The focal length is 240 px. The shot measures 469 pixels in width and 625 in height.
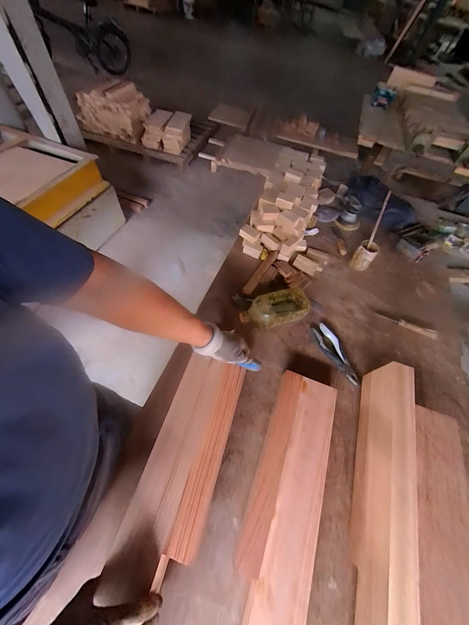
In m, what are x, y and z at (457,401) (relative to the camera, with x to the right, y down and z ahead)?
(0.594, 0.236, 0.614)

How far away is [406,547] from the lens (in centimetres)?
37.9

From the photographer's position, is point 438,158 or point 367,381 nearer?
point 367,381

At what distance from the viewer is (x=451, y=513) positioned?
42.9 centimetres

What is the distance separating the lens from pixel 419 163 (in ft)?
4.656

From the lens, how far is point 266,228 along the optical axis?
85.2 cm

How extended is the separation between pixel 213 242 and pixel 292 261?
1190mm

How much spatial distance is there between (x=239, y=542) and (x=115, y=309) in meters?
0.473

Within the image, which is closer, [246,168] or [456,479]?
[456,479]

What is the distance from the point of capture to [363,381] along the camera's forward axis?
1.958ft

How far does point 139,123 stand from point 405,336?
8.910ft

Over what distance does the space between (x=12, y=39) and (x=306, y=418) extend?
2091 mm

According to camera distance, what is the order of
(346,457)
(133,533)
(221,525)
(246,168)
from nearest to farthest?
(133,533), (221,525), (346,457), (246,168)

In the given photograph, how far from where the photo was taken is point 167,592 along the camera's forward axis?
427 millimetres

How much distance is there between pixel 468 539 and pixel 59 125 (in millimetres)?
2423

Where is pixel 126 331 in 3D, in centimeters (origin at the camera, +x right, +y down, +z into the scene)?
(-63.7, 10.9, 142.3)

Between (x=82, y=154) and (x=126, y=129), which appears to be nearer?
(x=82, y=154)

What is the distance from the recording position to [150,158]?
230.3 cm

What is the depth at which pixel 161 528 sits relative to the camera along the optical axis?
41.5cm

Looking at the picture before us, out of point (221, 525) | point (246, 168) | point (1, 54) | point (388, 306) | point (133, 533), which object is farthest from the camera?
point (246, 168)

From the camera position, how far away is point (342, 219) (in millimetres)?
975

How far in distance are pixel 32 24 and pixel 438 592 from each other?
2.414m

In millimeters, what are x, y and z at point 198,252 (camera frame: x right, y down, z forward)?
(-297, -501, 1948)
